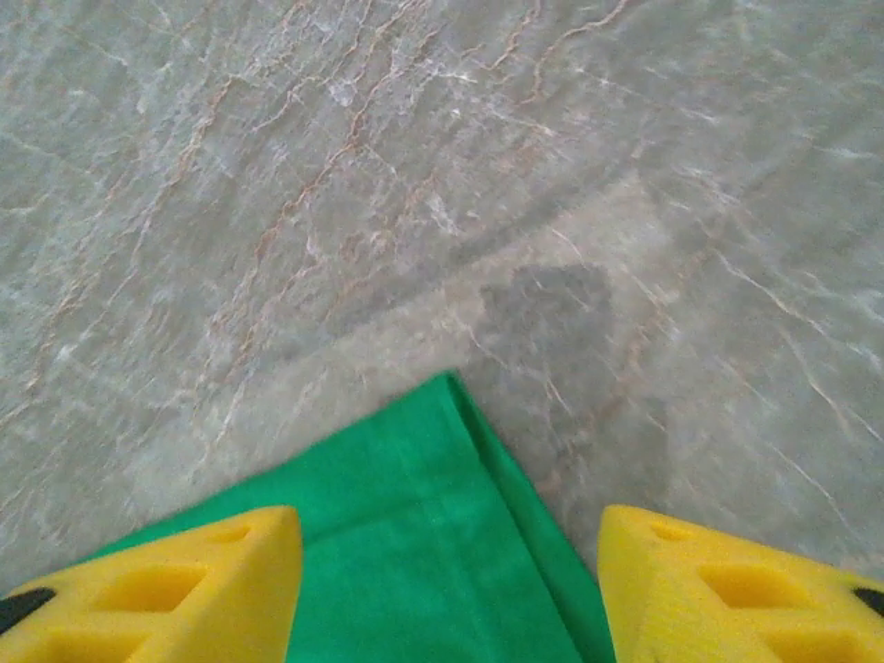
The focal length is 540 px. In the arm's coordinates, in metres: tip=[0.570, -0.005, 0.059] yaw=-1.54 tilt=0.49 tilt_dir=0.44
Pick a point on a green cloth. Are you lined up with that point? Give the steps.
Green cloth: at (439, 560)
Going straight down, the gripper lands at: (478, 476)
Error right in the image ≈ -0.009 m
Error up in the image ≈ -0.021 m
Image right, in the arm's axes = (cos(yaw), sin(yaw)) = (cos(-1.54), sin(-1.54)) = (0.031, -1.000)
Image up, in the arm's axes = (-sin(yaw), cos(yaw)) = (1.000, 0.031)
Move = error right * image right + error up * image up = -0.009 * (0.031, -1.000) + (-0.021) * (1.000, 0.031) = (-0.021, 0.008) m
Target = tip + move = (0.570, -0.005) + (-0.021, 0.008) = (0.549, 0.003) m
Distance to move = sqrt((-0.021)^2 + 0.008^2) = 0.022 m
Lined up (within 0.02 m)? 0.022 >= 0.02, so no
